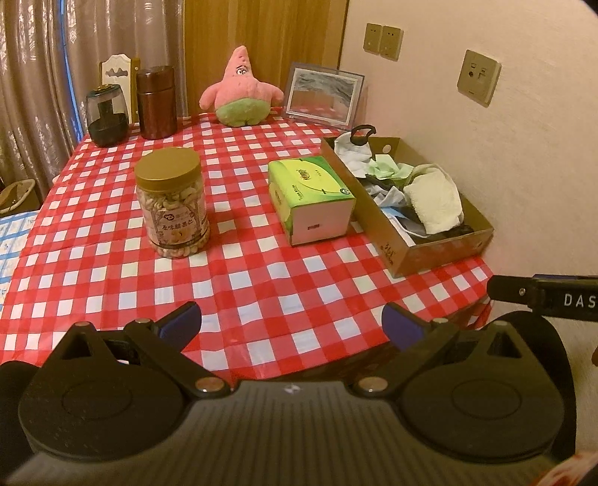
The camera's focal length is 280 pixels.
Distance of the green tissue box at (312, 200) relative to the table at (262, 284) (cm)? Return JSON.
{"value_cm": 13.2}
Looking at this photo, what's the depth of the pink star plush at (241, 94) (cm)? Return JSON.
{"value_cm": 66.2}
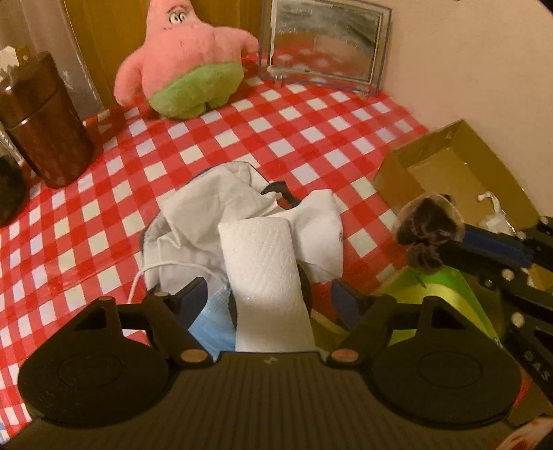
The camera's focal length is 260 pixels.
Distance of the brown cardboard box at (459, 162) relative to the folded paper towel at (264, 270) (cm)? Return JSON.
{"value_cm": 39.0}
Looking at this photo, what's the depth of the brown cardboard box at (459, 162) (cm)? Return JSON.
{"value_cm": 34.5}
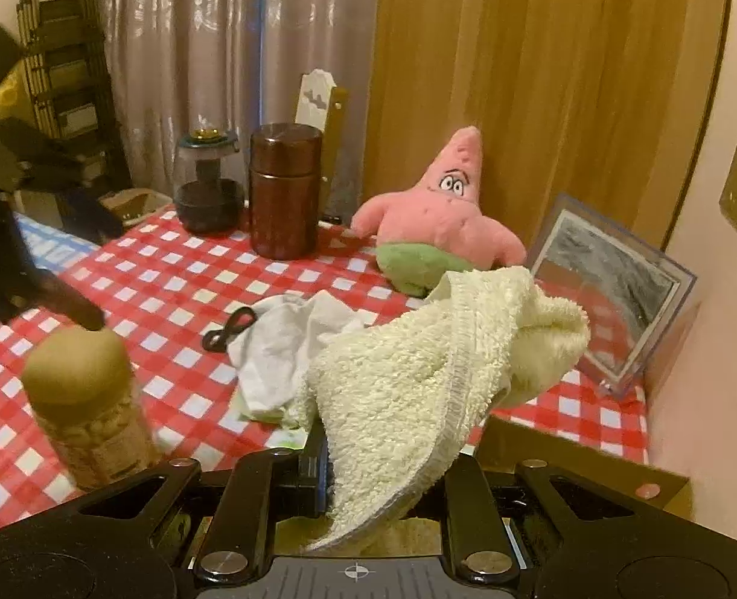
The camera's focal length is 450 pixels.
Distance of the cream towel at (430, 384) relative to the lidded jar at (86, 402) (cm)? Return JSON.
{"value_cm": 27.4}
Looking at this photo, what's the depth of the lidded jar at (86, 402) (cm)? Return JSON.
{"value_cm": 26.6}
